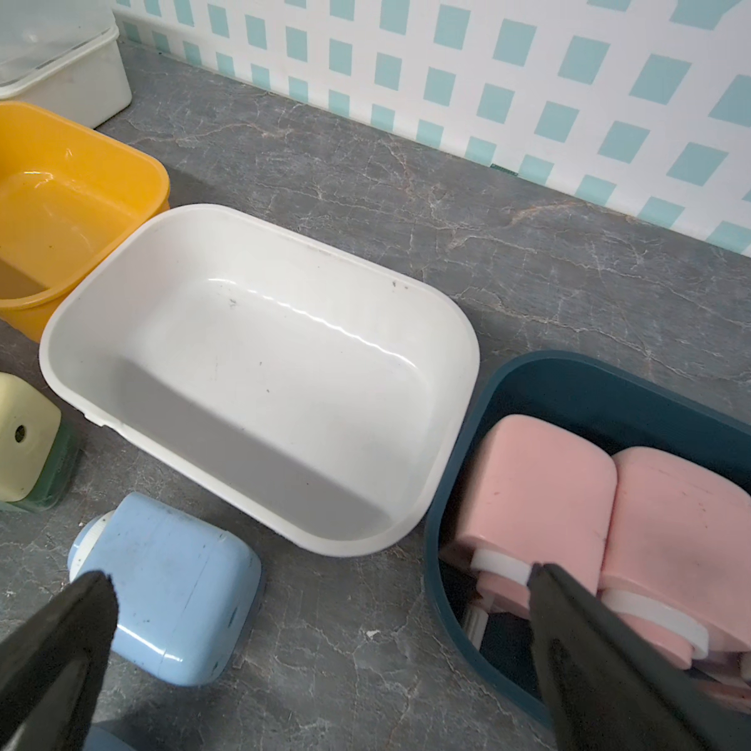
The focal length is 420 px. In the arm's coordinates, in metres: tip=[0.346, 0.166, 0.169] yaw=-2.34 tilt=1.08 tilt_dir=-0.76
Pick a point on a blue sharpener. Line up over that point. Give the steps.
Blue sharpener: pixel (173, 598)
Spot straight below the gripper: (322, 648)
Offset right in the image ≈ -0.059 m
Offset up in the image ≈ 0.012 m
Image right, in the arm's axes = (cos(yaw), sin(yaw)) = (cos(-2.34), sin(-2.34)) = (-0.696, -0.718)
Image up, in the arm's axes = (-sin(yaw), cos(yaw)) = (0.718, -0.696)
Move = offset right * image right + offset up * image up = -0.059 * (-0.696, -0.718) + 0.012 * (0.718, -0.696) = (0.050, 0.034) m
New position = tip + move = (0.346, 0.166) + (0.050, 0.034) = (0.396, 0.200) m
Length of the move = sqrt(0.050^2 + 0.034^2) = 0.060 m
Already lined up (within 0.02 m)? 0.060 >= 0.02, so no
